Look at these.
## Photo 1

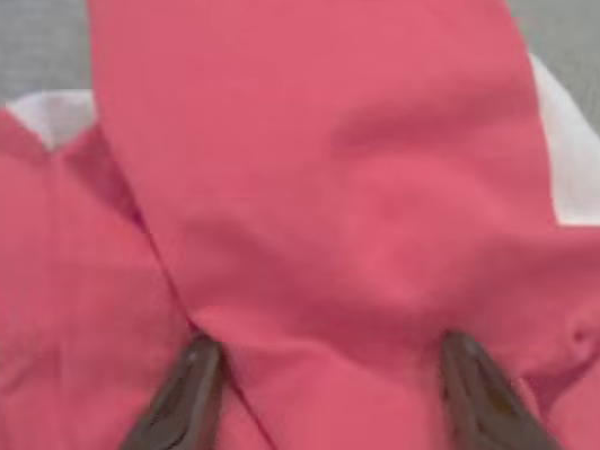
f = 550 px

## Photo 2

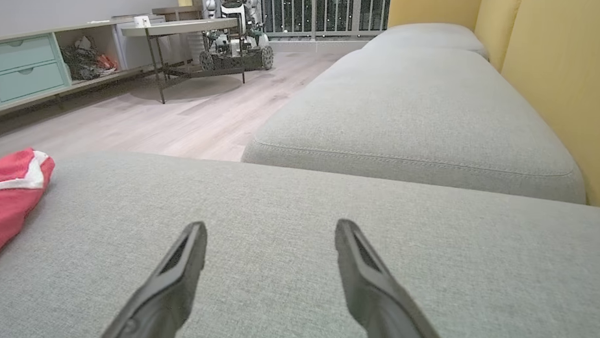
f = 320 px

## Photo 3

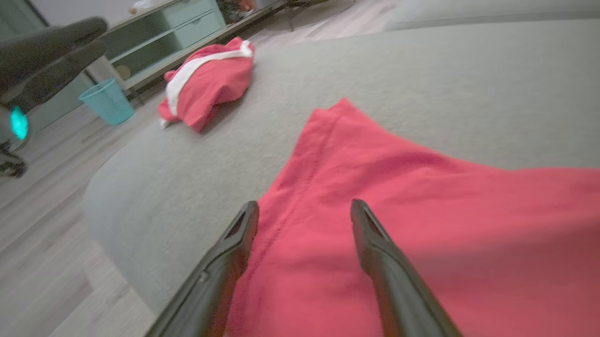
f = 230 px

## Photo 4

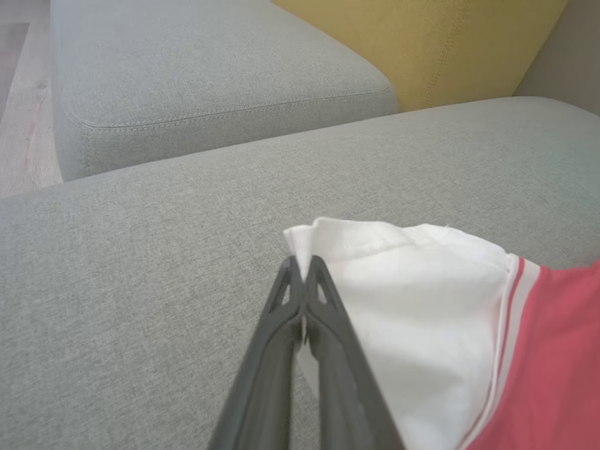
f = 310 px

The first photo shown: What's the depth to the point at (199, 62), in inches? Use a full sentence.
Seen from the camera, the point at (199, 62) lies at a depth of 4.2 inches.
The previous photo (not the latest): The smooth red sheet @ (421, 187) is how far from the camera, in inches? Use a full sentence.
The smooth red sheet @ (421, 187) sits 4.6 inches from the camera.
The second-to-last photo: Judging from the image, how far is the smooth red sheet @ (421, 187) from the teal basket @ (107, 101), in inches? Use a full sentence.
The Euclidean distance from the smooth red sheet @ (421, 187) to the teal basket @ (107, 101) measures 76.5 inches.
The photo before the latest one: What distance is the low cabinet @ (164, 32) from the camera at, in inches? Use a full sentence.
Looking through the camera, the low cabinet @ (164, 32) is about 66.3 inches away.
